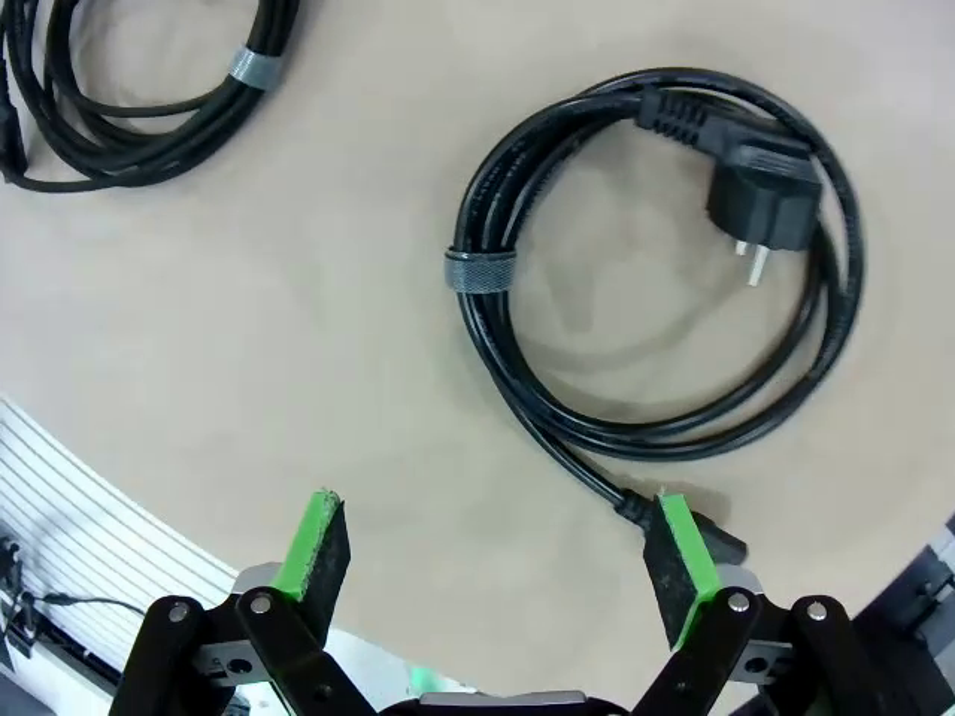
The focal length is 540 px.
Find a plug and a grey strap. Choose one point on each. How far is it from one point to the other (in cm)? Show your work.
Plug: pixel (764, 200), depth ≈ 13.7 cm
Grey strap: pixel (469, 272), depth ≈ 16.2 cm
Difference in the image plane ≈ 8.8 cm
Depth difference = 16.2 - 13.7 = 2.5 cm
Straight-line distance = √(difference in the image plane² + depth difference²) = √(8.8² + 2.5²) = 9.1 cm
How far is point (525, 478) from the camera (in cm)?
21.4
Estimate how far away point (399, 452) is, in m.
0.212
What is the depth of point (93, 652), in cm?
54.7
